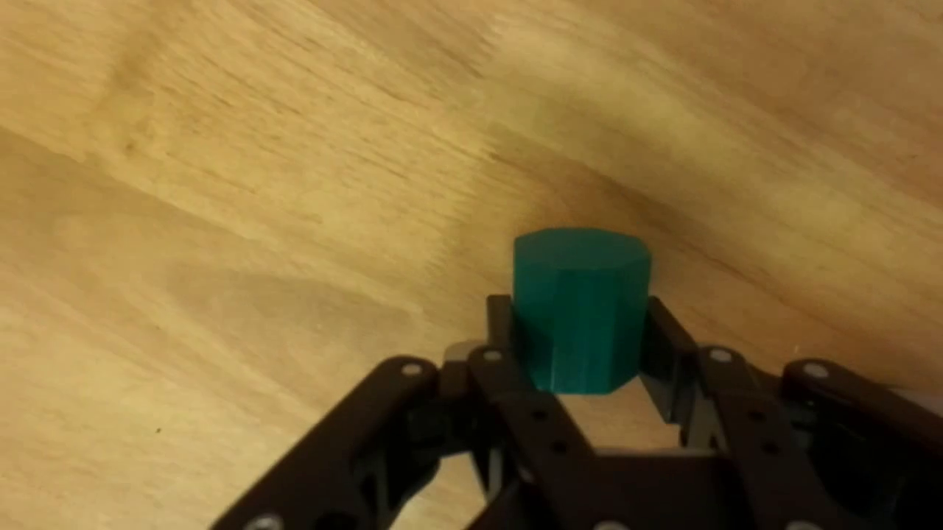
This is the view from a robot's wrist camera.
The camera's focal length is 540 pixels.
(1) Grasp planning: width of the green many-sided block located at 582,316?
(A) 2 cm (B) 4 cm
Solution: B
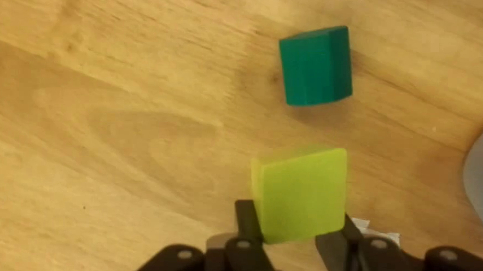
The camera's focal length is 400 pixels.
(2) Grasp planning: width of the green block located at 317,66?
(A) 2 cm (B) 4 cm
Solution: B
